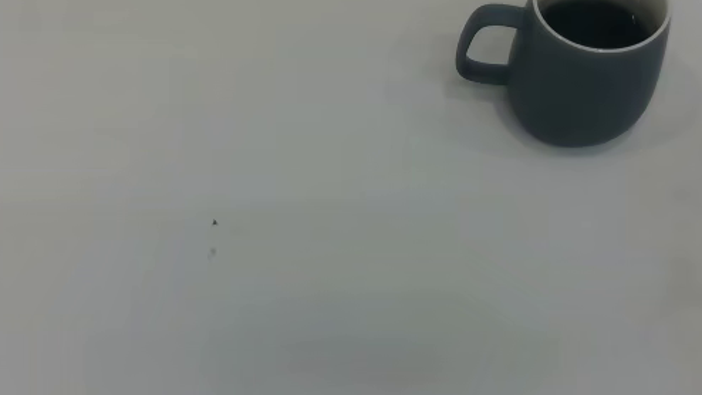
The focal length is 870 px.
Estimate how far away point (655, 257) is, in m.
0.523
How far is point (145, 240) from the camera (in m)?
0.538
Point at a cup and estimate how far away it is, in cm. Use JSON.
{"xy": [587, 58], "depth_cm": 49.4}
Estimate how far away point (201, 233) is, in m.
0.539
